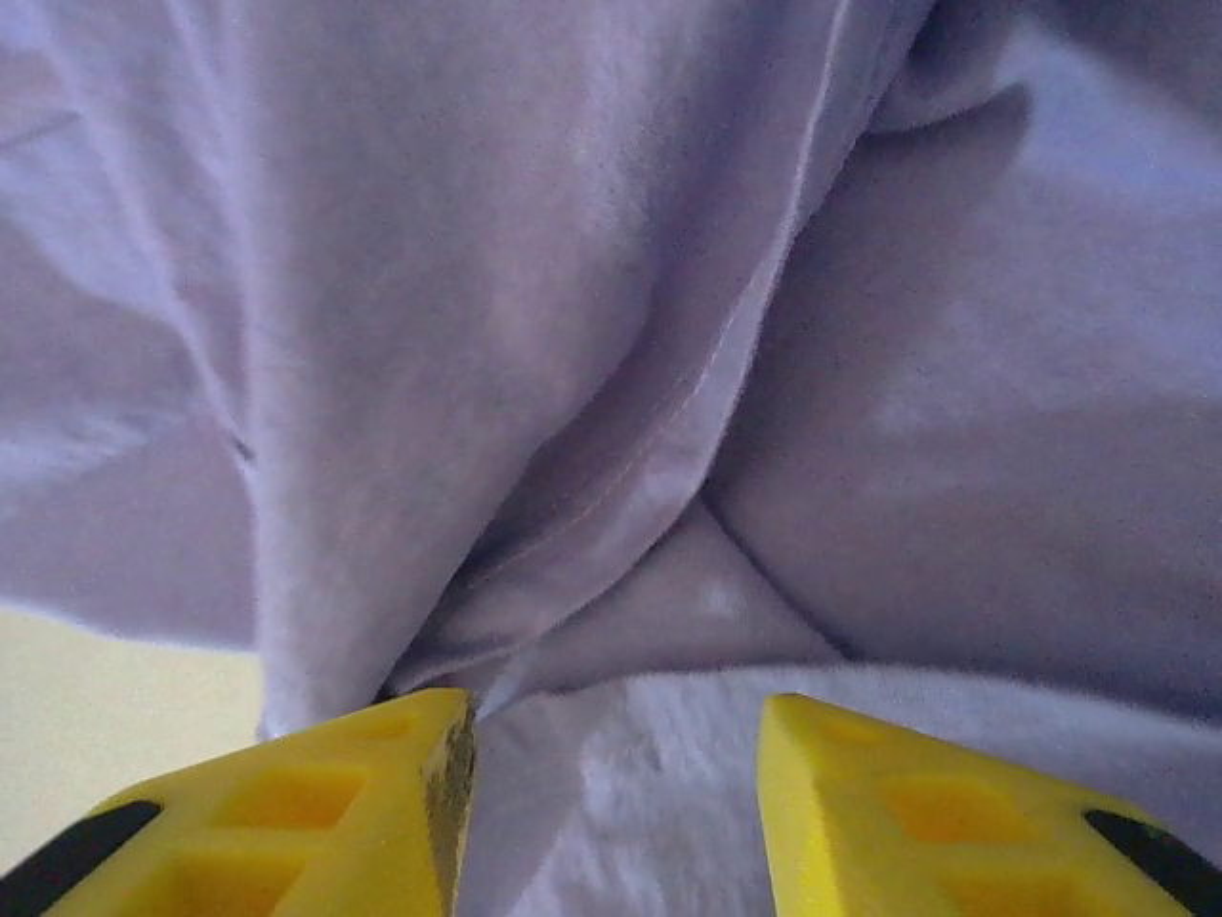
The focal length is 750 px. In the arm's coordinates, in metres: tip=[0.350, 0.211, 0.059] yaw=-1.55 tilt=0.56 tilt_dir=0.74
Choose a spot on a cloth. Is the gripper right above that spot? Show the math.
Cloth: pixel (569, 362)
Where the gripper would land: (705, 641)
Error right in the image ≈ -0.015 m
Error up in the image ≈ 0.047 m
Image right, in the arm's axes = (cos(yaw), sin(yaw)) = (cos(-1.55), sin(-1.55)) = (0.021, -1.000)
Image up, in the arm's axes = (-sin(yaw), cos(yaw)) = (1.000, 0.021)
Move = error right · image right + error up · image up = -0.015 · (0.021, -1.000) + 0.047 · (1.000, 0.021) = (0.047, 0.016) m
Goal = tip + move = (0.350, 0.211) + (0.047, 0.016) = (0.397, 0.227) m
Distance to move = √(0.047² + 0.016²) = 0.050 m
Lined up (within 0.02 m)? 0.050 ≥ 0.02, so no
